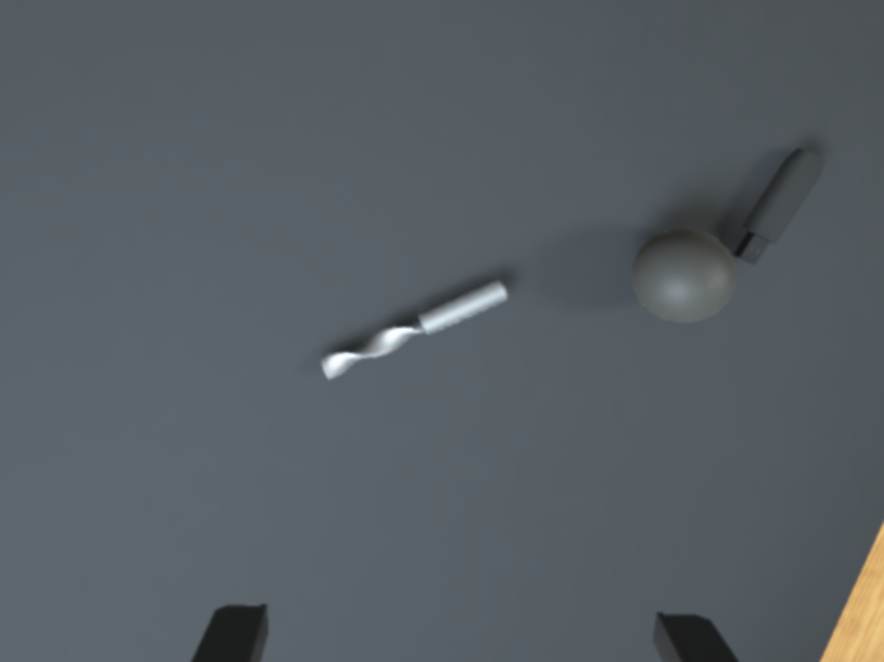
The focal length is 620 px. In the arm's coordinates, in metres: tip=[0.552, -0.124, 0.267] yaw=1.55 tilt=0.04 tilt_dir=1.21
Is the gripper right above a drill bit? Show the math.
Drill bit: at (425, 323)
Where the gripper would land: (411, 290)
Gap right in the image ≈ 0.006 m
Gap up in the image ≈ -0.012 m
Image right, in the arm's axes = (cos(yaw), sin(yaw)) = (cos(1.55), sin(1.55)) = (0.021, 1.000)
Image up, in the arm's axes = (-sin(yaw), cos(yaw)) = (-1.000, 0.021)
Move = gap right × image right + gap up × image up = 0.006 × (0.021, 1.000) + (-0.012) × (-1.000, 0.021) = (0.012, 0.006) m
New position = tip + move = (0.552, -0.124) + (0.012, 0.006) = (0.564, -0.118) m
Length of the move = √(0.012² + 0.006²) = 0.013 m
Lined up (within 0.02 m)? 0.013 < 0.02, so yes
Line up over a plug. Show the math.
Plug: at (779, 203)
Where the gripper would land: (411, 290)
Gap right in the image ≈ 0.156 m
Gap up in the image ≈ 0.042 m
Image right, in the arm's axes = (cos(yaw), sin(yaw)) = (cos(1.55), sin(1.55)) = (0.021, 1.000)
Image up, in the arm's axes = (-sin(yaw), cos(yaw)) = (-1.000, 0.021)
Move = gap right × image right + gap up × image up = 0.156 × (0.021, 1.000) + 0.042 × (-1.000, 0.021) = (-0.039, 0.157) m
New position = tip + move = (0.552, -0.124) + (-0.039, 0.157) = (0.513, 0.033) m
Length of the move = √((-0.039)² + 0.157²) = 0.162 m
Lined up before moving (within 0.02 m)? 0.162 ≥ 0.02, so no
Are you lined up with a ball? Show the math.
Ball: at (684, 274)
Where the gripper would land: (411, 290)
Gap right in the image ≈ 0.105 m
Gap up in the image ≈ 0.018 m
Image right, in the arm's axes = (cos(yaw), sin(yaw)) = (cos(1.55), sin(1.55)) = (0.021, 1.000)
Image up, in the arm's axes = (-sin(yaw), cos(yaw)) = (-1.000, 0.021)
Move = gap right × image right + gap up × image up = 0.105 × (0.021, 1.000) + 0.018 × (-1.000, 0.021) = (-0.016, 0.105) m
New position = tip + move = (0.552, -0.124) + (-0.016, 0.105) = (0.536, -0.019) m
Length of the move = √((-0.016)² + 0.105²) = 0.106 m
Lined up (within 0.02 m)? 0.106 ≥ 0.02, so no
